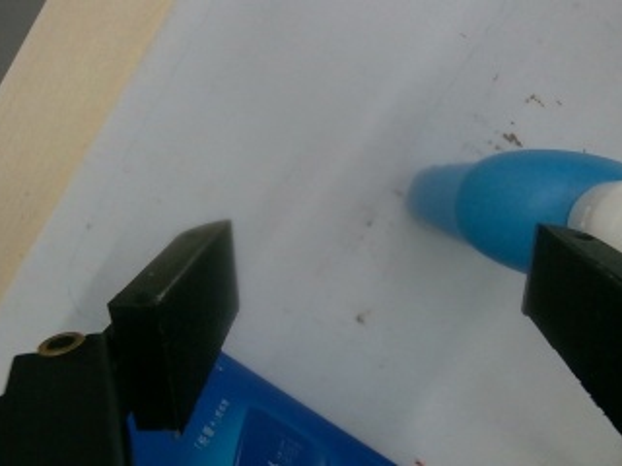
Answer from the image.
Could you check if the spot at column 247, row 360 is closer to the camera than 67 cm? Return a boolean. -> True
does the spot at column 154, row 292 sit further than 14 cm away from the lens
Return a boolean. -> False
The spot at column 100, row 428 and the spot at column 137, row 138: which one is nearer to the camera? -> The spot at column 100, row 428.
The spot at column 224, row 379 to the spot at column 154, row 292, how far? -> 25.3 cm.
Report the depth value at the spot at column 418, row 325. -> 32.9 cm.
